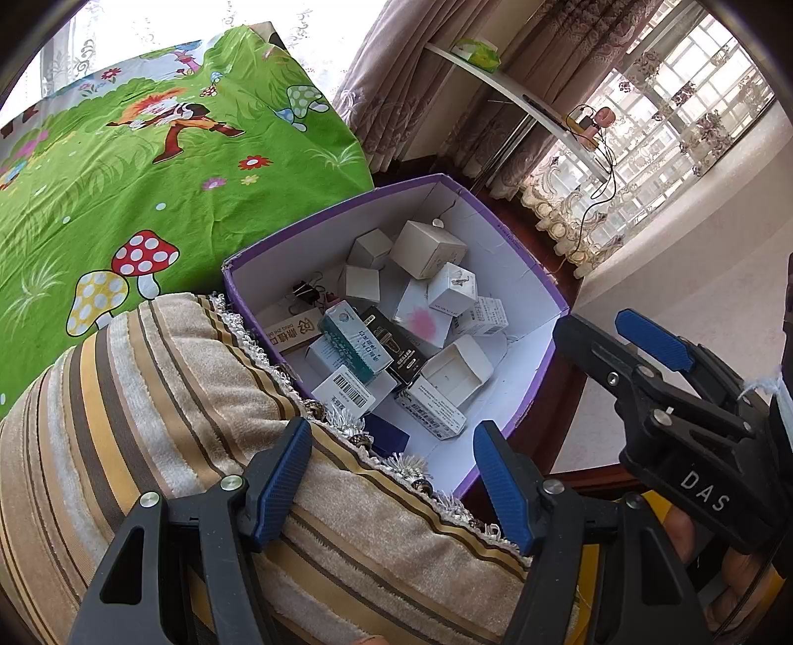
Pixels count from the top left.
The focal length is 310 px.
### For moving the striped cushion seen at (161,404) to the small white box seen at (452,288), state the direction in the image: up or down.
Up

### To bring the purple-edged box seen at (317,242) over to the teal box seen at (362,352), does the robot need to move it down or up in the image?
Down

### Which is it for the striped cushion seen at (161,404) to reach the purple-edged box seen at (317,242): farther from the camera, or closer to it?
Farther

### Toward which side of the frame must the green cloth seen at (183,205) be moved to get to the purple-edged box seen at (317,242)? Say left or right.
Right

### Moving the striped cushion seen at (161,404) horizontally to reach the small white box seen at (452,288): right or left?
Right

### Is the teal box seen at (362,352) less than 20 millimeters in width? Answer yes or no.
No

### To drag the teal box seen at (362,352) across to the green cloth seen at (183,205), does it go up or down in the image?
Up

